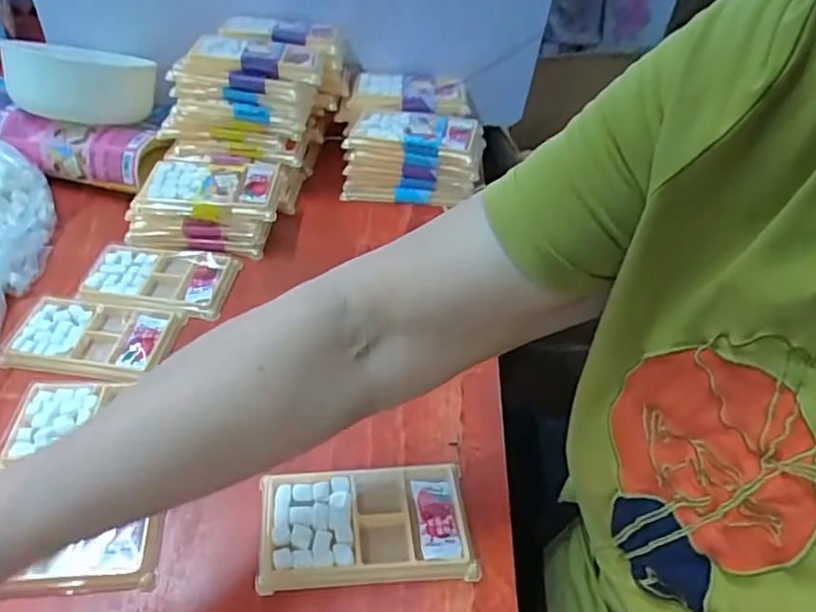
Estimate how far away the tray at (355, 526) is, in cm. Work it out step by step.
Edge pixels: (259, 536), (467, 522)
Actual size ≈ 13.7 cm
Size in the image = sqrt((467 - 259)^2 + (536 - 522)^2) = 208 px
Focal length ≈ 600 px
Distance from the camera = focal length * actual size / size in the image = 600 * 13.7 / 208 = 39.5 cm
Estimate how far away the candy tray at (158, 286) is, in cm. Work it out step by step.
Edge pixels: (91, 267), (230, 289)
Actual size ≈ 13.2 cm
Size in the image = sqrt((230 - 91)^2 + (289 - 267)^2) = 141 px
Distance from the camera = focal length * actual size / size in the image = 600 * 13.2 / 141 = 56.2 cm
